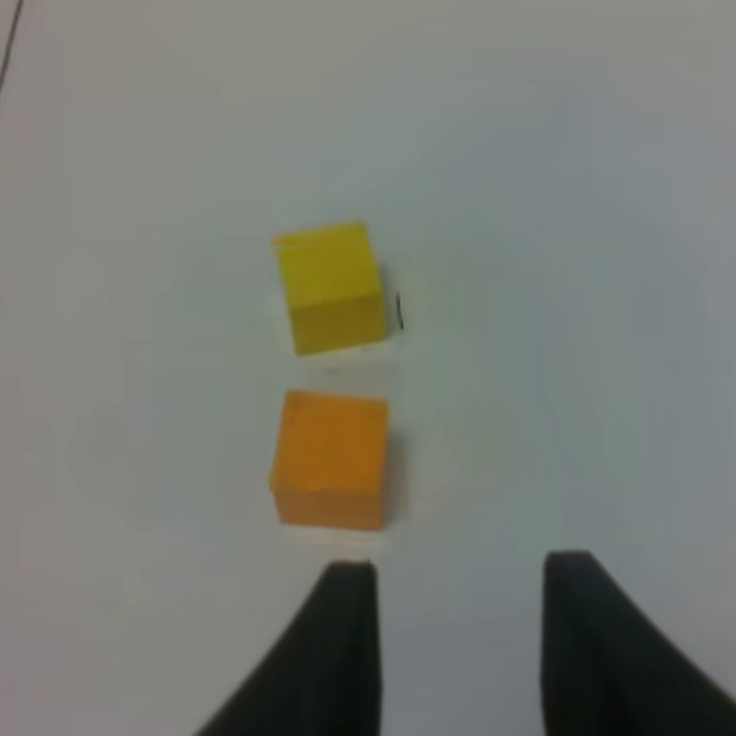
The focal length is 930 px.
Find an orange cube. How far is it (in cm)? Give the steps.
Position in the image: (333, 457)
Endpoints: (324, 526), (336, 396)
Apparent size = sqrt((336 - 324)^2 + (526 - 396)^2) = 131 px
True size ≈ 5.1 cm
Distance = focal length * true size / apparent size = 930 * 5.1 / 131 = 36.2 cm
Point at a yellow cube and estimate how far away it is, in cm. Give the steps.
Position in the image: (328, 285)
Endpoints: (320, 227), (345, 347)
Apparent size = sqrt((345 - 320)^2 + (347 - 227)^2) = 123 px
True size ≈ 5.4 cm
Distance = focal length * true size / apparent size = 930 * 5.4 / 123 = 40.8 cm
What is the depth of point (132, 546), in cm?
36.3
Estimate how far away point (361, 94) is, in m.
0.517
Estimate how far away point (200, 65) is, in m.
0.526
